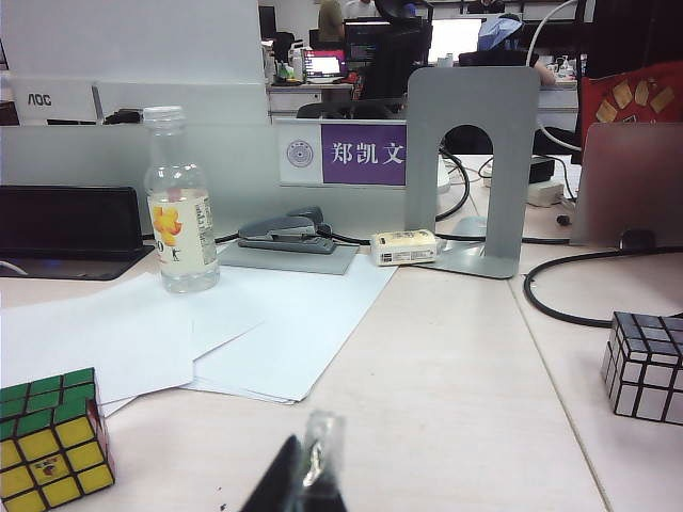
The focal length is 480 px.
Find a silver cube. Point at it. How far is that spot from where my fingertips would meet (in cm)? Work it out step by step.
Where the fingertips would meet: pixel (302, 443), depth: about 9.6 cm
Silver cube: pixel (646, 366), depth: about 34.0 cm
Ahead = object depth - fingertip depth = 34.0 - 9.6 = 24.4 cm
Right of the fingertips: about 21.7 cm
Down from the fingertips: about 4.1 cm
Straight-line distance = sqrt(ahead^2 + right^2 + down^2) = sqrt(24.4^2 + 21.7^2 + 4.1^2) = 32.9 cm
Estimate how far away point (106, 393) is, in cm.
39.2
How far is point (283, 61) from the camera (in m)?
4.788
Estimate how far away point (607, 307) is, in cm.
50.9
